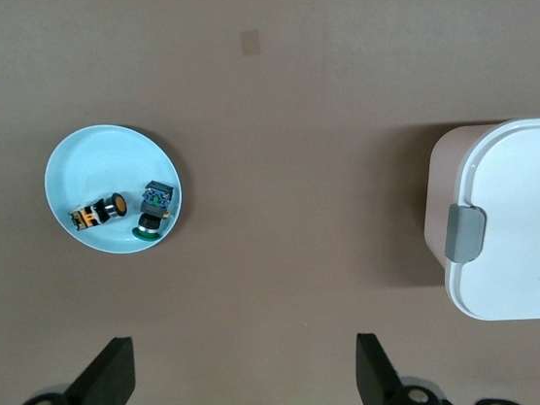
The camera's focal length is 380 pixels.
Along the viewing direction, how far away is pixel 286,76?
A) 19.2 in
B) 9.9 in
A)
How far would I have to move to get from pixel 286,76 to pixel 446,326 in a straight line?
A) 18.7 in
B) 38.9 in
A)
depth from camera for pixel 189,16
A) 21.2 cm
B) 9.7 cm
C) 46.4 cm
C)
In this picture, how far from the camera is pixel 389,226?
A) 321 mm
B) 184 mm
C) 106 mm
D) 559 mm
D)
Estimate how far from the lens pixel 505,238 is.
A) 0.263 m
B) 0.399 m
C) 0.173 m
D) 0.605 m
B)
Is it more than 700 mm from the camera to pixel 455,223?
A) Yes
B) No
B)
